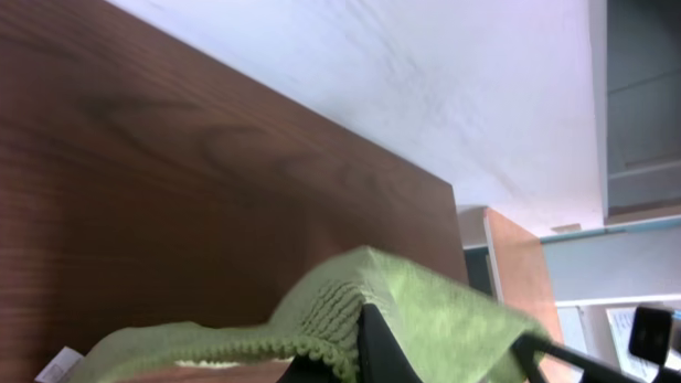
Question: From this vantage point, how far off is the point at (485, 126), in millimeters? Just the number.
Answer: 683

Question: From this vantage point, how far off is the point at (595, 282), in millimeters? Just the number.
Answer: 2876

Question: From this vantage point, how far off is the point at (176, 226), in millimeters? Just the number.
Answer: 320

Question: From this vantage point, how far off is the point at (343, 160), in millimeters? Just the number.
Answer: 578

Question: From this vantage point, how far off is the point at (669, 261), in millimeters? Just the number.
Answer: 2611

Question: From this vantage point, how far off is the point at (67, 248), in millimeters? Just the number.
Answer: 250

